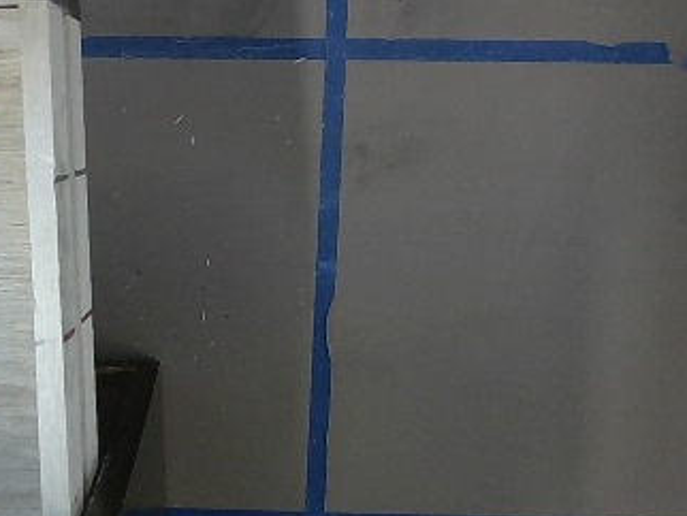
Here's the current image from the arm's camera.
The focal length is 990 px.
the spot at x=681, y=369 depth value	515 mm.
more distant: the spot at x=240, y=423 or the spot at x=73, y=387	The spot at x=240, y=423.
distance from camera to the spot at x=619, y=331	507 mm.
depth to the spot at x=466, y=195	485 mm.
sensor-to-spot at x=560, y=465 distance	520 mm.
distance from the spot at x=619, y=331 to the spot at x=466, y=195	103 mm.
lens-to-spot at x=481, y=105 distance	476 mm.
